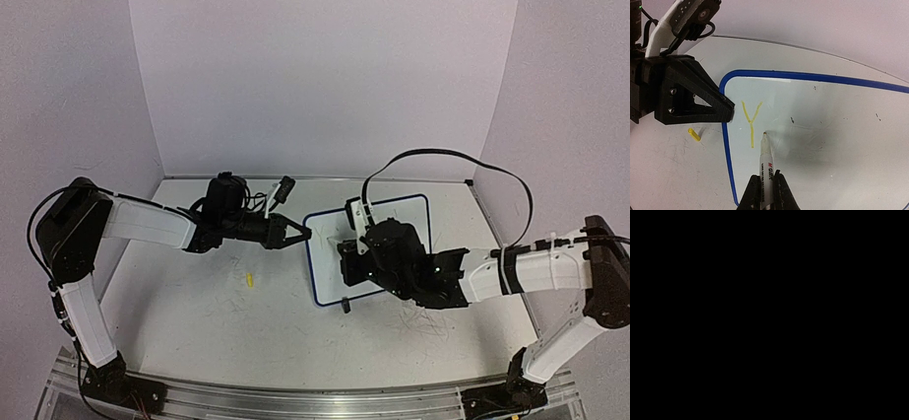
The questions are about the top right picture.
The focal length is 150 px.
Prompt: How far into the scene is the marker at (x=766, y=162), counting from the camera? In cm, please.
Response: 10.1 centimeters.

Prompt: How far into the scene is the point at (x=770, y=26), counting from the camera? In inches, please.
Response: 22.3 inches.

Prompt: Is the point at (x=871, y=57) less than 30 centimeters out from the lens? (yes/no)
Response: No.

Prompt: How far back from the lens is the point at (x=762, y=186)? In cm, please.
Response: 8.2 centimeters.

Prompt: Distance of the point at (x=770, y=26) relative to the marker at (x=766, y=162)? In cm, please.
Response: 59.3 centimeters.

